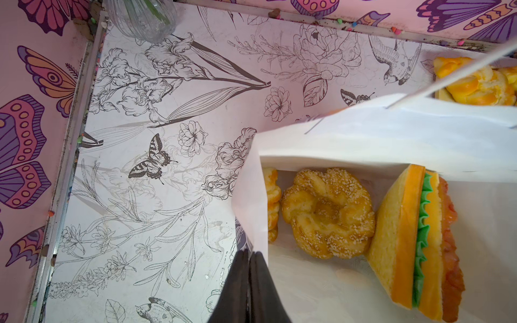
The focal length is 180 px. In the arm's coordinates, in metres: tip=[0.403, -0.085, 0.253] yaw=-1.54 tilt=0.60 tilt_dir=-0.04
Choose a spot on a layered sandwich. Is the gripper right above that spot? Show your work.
Layered sandwich: at (414, 246)
Where the gripper would land: (246, 205)
Offset right in the picture ≈ 0.164 m
Offset up in the picture ≈ -0.021 m
Picture right, in the arm's axes = (cos(yaw), sin(yaw)) = (cos(-1.54), sin(-1.54)) = (0.031, -1.000)
Picture up, in the arm's axes = (-sin(yaw), cos(yaw)) = (1.000, 0.031)
Move = offset right * picture right + offset up * picture up = 0.164 * (0.031, -1.000) + (-0.021) * (1.000, 0.031) = (-0.016, -0.165) m
Goal = tip + move = (0.403, -0.085) + (-0.016, -0.165) = (0.387, -0.250) m
Distance to move = sqrt((-0.016)^2 + (-0.165)^2) = 0.166 m
Lined up (within 0.02 m)? 0.166 >= 0.02, so no
